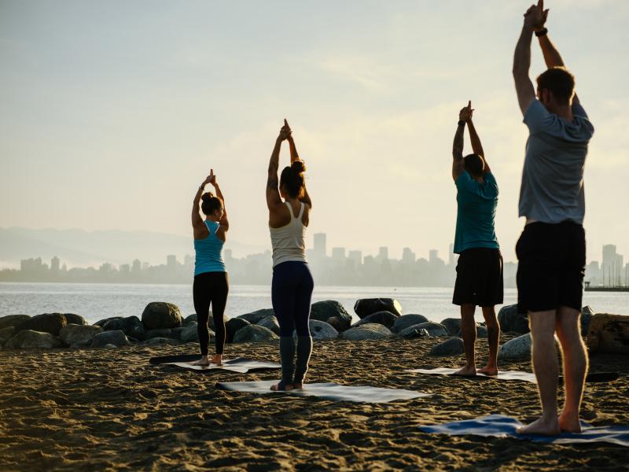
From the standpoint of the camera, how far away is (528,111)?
13.3ft

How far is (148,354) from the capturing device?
10.4 m

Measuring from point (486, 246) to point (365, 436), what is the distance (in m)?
3.02

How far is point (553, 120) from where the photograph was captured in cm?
402

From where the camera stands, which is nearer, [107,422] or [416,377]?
[107,422]

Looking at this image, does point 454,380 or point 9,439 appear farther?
point 454,380

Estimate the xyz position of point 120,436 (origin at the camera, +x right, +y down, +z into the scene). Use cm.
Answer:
(-130, 135, 457)

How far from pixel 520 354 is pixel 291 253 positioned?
446cm

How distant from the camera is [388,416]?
16.2 feet

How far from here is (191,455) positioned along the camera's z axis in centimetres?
399

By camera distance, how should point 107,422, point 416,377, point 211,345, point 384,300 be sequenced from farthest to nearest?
point 384,300, point 211,345, point 416,377, point 107,422

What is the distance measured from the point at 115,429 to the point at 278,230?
215 cm

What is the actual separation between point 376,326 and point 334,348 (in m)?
3.00

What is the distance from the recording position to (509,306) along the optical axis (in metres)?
15.2

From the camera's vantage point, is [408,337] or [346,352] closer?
[346,352]

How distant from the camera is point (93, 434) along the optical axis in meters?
4.67

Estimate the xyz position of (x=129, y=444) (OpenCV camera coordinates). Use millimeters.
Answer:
(-1182, 1333, 4332)

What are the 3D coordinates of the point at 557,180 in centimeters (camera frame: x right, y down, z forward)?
(147, -34, 411)

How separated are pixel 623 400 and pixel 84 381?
515 cm

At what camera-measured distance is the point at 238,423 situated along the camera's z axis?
4785mm

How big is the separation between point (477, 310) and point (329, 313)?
3637 centimetres

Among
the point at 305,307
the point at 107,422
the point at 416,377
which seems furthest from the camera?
the point at 416,377

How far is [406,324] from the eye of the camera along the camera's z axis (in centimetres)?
1474
